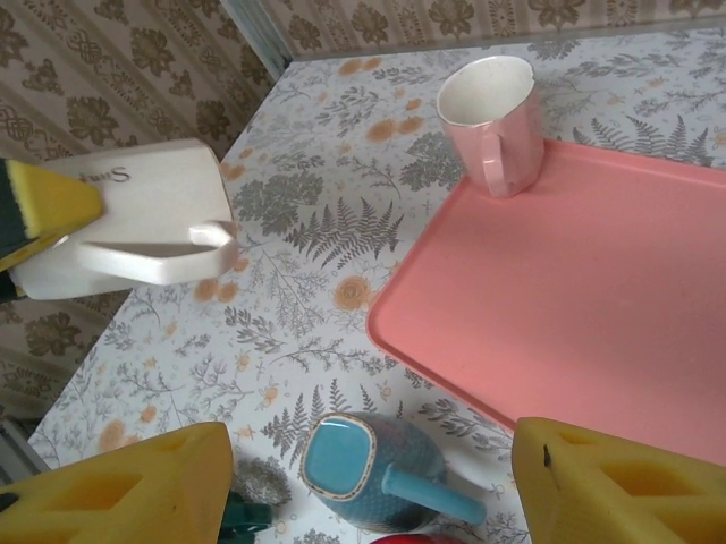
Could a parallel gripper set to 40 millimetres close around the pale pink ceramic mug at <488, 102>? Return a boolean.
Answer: false
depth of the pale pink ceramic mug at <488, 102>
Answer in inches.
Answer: 15.8
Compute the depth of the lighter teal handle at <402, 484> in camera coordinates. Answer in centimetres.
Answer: 26.6
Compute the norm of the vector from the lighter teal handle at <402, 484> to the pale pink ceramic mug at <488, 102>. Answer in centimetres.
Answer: 32.6
